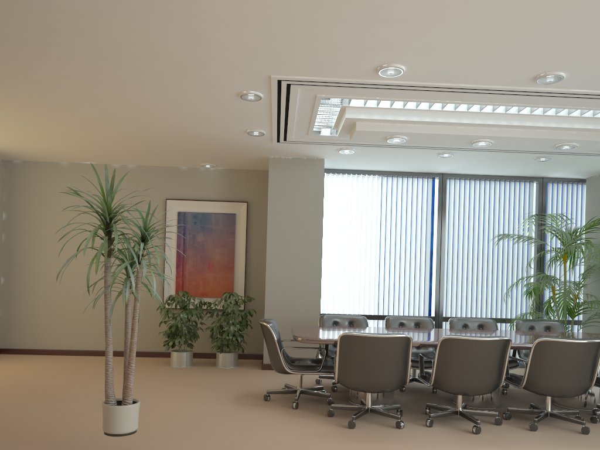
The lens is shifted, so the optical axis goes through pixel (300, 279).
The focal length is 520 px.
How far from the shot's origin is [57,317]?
8.15m

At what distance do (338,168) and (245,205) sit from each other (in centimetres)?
158

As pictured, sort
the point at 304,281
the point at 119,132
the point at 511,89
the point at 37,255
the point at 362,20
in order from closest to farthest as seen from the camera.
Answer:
the point at 362,20
the point at 511,89
the point at 119,132
the point at 304,281
the point at 37,255

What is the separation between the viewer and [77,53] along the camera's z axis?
13.4ft

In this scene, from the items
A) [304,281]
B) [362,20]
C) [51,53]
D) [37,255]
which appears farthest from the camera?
[37,255]

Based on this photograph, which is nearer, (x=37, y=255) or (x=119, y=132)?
(x=119, y=132)

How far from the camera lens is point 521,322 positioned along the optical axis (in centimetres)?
677

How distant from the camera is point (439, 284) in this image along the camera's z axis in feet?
26.7

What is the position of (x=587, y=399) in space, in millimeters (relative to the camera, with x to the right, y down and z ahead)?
(3050, 1273, 5483)

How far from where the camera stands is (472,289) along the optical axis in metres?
8.27

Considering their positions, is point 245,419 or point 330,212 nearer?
point 245,419

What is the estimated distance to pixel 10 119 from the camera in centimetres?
594

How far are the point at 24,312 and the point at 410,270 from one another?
241 inches

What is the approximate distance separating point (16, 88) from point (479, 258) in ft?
21.9

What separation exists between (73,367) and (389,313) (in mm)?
4722

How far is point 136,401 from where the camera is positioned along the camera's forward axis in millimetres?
3701

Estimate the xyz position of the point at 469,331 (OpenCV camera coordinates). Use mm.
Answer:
(1983, 603, 6061)

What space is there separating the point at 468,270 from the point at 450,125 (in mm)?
3437

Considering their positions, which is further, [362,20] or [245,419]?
[245,419]

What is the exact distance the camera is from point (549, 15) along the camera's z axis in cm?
332

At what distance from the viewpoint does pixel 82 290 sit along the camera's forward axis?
26.8 feet

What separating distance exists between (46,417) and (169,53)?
10.8 ft

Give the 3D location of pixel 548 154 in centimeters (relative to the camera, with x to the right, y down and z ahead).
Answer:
(324, -164, 674)
